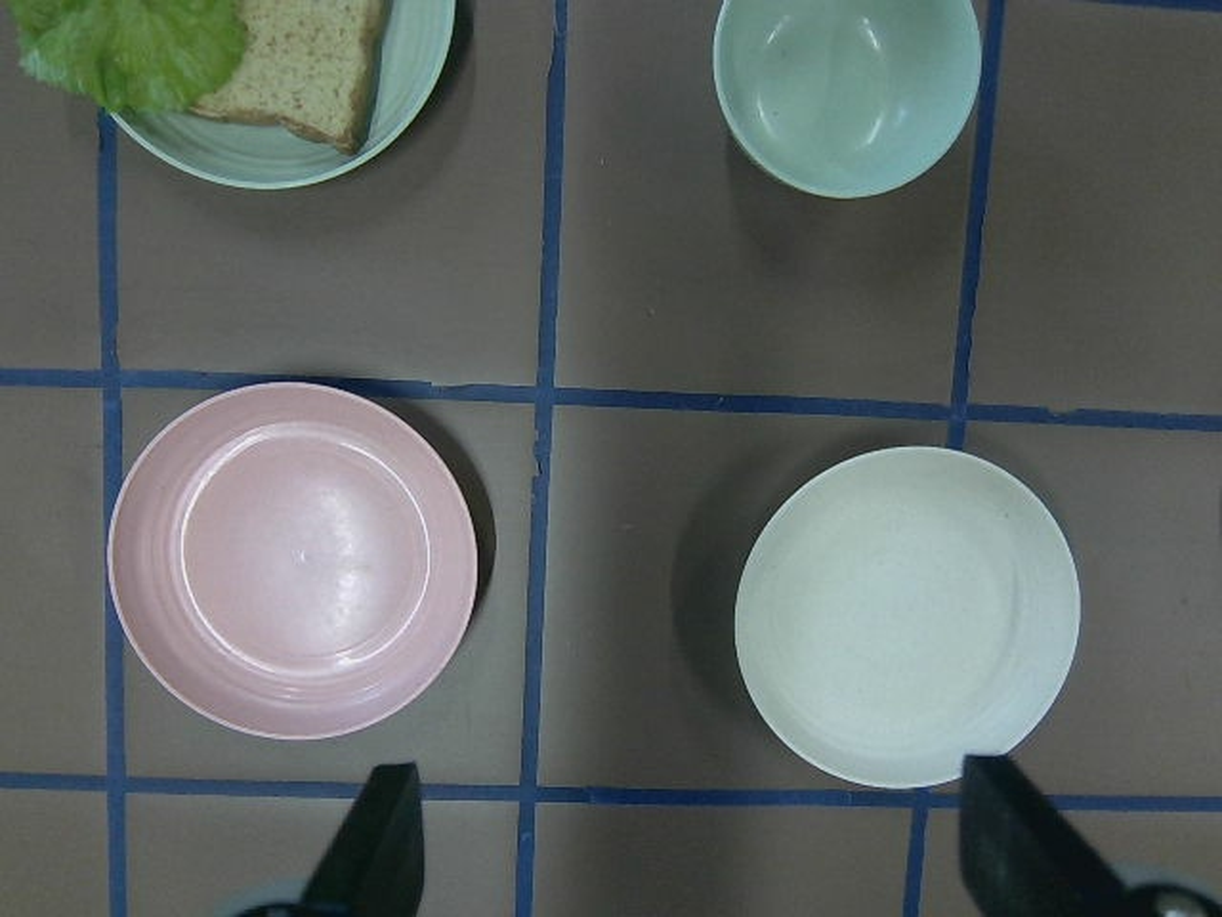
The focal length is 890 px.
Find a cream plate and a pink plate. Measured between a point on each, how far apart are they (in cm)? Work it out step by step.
Cream plate: at (907, 614), depth ≈ 52.8 cm
Pink plate: at (294, 558), depth ≈ 51.2 cm
Offset across the image ≈ 36.1 cm
Depth offset = 52.8 - 51.2 = 1.6 cm
Straight-line distance = √(offset across the image² + depth offset²) = √(36.1² + 1.6²) = 36.1 cm
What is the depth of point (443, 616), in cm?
51.1
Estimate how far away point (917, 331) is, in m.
0.516
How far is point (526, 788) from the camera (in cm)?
53.6
